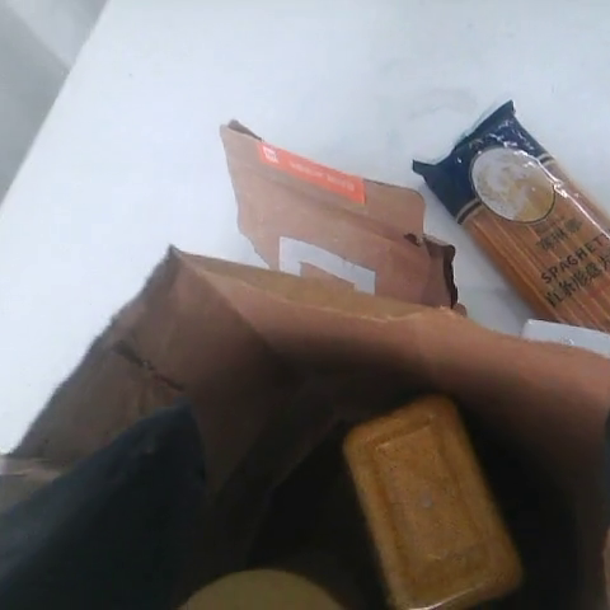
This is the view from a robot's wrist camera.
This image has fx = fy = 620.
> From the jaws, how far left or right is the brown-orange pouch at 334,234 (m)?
left by 0.04 metres
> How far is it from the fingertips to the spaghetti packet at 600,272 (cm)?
around 33 centimetres
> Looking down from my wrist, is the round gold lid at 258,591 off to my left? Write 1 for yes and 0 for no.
1
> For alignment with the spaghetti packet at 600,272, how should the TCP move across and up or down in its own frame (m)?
right by 0.14 metres, down by 0.07 metres
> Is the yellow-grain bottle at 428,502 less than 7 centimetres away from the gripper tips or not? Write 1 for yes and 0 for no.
0
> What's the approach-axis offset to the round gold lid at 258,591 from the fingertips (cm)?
around 8 centimetres
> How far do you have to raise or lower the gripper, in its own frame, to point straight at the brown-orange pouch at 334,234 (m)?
down by 0.03 metres
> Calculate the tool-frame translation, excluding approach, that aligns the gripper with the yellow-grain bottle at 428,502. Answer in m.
right by 0.01 metres, down by 0.10 metres
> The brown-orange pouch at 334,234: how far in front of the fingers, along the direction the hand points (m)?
around 0.23 metres
